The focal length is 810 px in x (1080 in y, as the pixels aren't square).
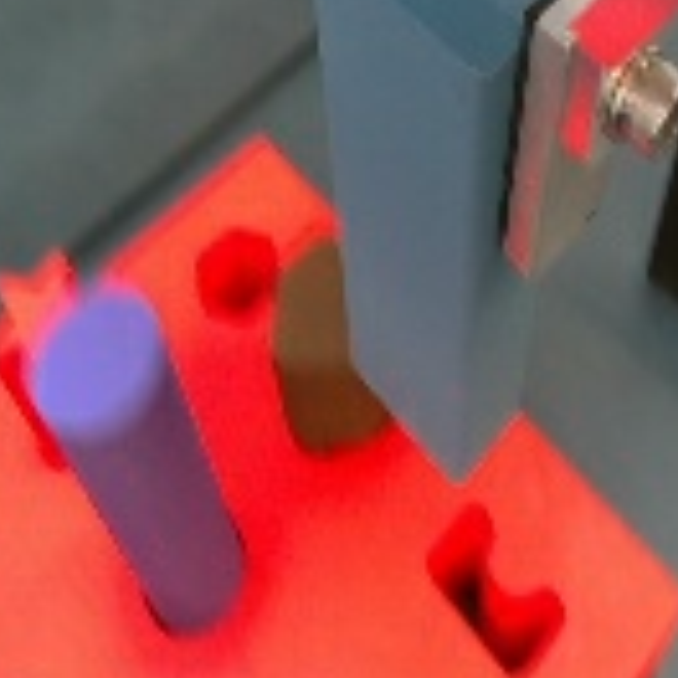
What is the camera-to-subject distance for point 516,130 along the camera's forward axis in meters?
0.12

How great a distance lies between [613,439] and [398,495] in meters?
0.11

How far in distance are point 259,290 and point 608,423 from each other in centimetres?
16.1

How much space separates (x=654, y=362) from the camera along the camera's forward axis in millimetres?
355

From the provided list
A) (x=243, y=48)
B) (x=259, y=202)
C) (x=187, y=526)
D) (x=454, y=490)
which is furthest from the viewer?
(x=243, y=48)

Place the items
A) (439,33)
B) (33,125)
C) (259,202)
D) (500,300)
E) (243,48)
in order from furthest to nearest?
(243,48) > (33,125) > (259,202) > (500,300) > (439,33)

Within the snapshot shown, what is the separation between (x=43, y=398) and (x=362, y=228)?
8.7cm

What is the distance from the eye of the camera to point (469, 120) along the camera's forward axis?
11.6cm

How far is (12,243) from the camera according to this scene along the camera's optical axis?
15.68 inches

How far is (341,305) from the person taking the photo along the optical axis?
26.2 cm

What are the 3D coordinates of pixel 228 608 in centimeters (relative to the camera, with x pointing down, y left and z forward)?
(6.7, 3.6, 27.5)

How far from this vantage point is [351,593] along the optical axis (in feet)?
0.90

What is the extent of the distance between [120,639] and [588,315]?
22.6cm

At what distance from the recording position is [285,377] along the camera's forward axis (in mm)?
262

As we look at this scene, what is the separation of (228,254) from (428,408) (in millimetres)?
189

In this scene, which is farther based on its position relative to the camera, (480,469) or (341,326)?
(480,469)

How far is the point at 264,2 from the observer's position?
0.45 metres

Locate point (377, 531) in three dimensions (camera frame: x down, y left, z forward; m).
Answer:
(0.050, -0.014, 0.282)

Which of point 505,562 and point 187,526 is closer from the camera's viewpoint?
point 187,526

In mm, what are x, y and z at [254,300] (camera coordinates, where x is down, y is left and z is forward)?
(-14, 38, 372)

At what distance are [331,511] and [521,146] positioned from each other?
0.18 m

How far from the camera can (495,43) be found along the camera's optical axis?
0.369ft
